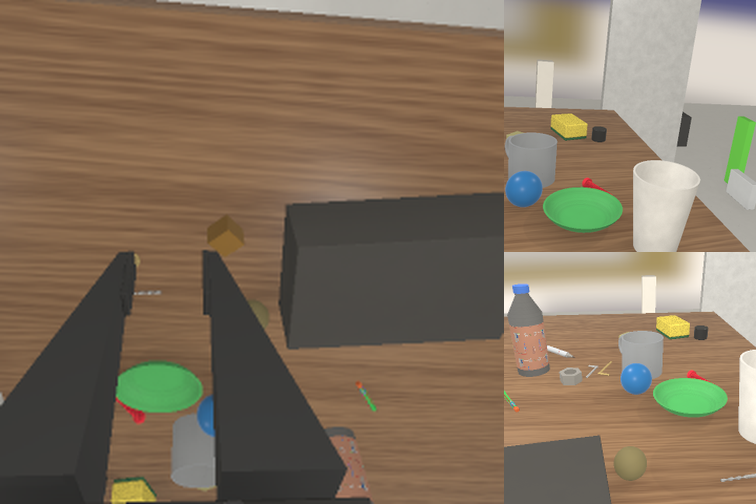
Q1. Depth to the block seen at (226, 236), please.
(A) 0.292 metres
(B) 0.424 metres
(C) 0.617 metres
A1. (B) 0.424 metres

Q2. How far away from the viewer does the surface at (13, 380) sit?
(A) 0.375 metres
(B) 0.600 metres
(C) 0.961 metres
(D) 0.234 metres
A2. (B) 0.600 metres

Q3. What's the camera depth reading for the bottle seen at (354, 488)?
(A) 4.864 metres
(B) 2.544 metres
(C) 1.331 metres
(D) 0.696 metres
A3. (D) 0.696 metres

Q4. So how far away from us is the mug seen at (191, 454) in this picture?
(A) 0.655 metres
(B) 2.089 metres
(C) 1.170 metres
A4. (A) 0.655 metres

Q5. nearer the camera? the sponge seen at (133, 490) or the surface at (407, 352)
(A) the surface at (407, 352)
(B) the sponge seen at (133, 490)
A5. (A) the surface at (407, 352)

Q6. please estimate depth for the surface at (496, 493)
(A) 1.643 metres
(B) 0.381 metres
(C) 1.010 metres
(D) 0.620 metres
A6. (C) 1.010 metres

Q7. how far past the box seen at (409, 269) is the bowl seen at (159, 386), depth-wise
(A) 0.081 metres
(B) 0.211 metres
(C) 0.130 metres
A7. (B) 0.211 metres

